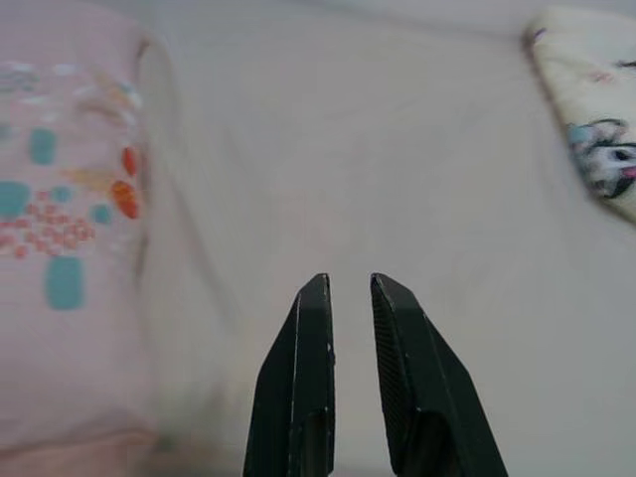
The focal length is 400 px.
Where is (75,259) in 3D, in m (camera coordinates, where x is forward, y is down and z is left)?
(0.302, 0.019, 0.180)

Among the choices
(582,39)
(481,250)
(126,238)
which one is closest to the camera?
(126,238)

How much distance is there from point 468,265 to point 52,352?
16.45 inches

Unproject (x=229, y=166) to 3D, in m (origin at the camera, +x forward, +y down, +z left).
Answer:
(0.538, -0.089, 0.116)

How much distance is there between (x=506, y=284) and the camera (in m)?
0.47

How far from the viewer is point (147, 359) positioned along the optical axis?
333 millimetres

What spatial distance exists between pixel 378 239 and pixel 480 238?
0.14 m

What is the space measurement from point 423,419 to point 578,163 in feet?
2.26

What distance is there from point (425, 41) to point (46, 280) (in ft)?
2.67

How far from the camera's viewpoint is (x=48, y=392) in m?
0.27

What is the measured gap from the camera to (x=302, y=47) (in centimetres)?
78.4

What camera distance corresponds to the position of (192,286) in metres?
0.42

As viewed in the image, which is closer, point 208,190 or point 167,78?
point 208,190

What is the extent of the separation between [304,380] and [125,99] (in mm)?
432

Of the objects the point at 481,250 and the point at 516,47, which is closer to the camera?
the point at 481,250

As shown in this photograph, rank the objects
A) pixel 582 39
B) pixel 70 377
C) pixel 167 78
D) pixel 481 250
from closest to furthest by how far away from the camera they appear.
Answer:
pixel 70 377 < pixel 481 250 < pixel 167 78 < pixel 582 39

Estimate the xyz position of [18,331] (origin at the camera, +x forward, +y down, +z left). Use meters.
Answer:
(0.265, 0.064, 0.195)

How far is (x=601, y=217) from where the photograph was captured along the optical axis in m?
0.55

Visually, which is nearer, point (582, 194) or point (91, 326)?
point (91, 326)

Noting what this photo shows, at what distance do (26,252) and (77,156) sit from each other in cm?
9.8

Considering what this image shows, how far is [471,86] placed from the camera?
757 mm

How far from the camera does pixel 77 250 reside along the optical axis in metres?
0.31

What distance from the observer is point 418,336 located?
82 mm
